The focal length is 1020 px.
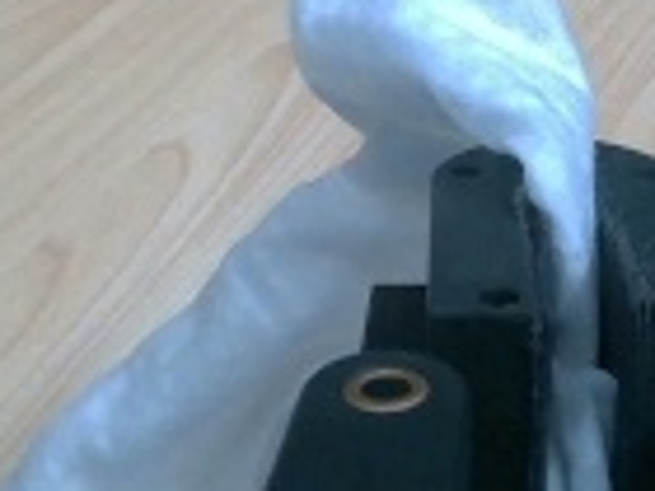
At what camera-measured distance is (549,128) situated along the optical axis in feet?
0.314

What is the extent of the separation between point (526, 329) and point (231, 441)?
0.281 ft

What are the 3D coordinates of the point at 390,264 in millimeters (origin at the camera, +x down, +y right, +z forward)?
(2, 8, 123)

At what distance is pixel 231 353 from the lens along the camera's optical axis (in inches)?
5.88

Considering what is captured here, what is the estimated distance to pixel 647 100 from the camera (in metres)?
0.288

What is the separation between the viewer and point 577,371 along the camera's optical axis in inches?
3.44

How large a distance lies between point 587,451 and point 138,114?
210mm

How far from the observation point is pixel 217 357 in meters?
0.152

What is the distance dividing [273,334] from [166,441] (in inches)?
1.27

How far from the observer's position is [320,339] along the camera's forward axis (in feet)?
0.448

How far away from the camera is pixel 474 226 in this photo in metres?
0.088

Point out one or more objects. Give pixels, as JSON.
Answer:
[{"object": "white wipe", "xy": [442, 35]}]

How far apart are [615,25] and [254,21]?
4.40 inches

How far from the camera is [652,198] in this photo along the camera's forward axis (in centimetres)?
9.2

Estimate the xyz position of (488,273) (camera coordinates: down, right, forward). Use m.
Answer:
(0.002, 0.013, 0.082)
